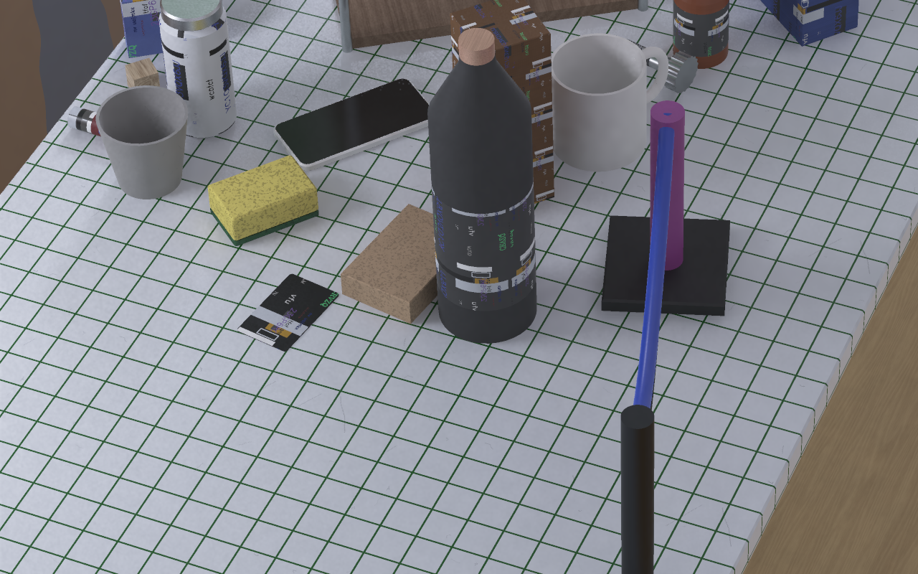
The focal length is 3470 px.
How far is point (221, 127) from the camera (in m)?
3.274
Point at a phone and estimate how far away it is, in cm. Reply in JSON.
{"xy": [353, 124], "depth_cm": 327.7}
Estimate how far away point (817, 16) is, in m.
3.331
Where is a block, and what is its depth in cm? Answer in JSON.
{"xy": [142, 74], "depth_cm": 331.6}
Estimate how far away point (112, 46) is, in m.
4.061
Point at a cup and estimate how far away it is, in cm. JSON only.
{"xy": [145, 139], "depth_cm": 325.1}
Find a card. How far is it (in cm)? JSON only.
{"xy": [287, 312], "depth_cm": 310.5}
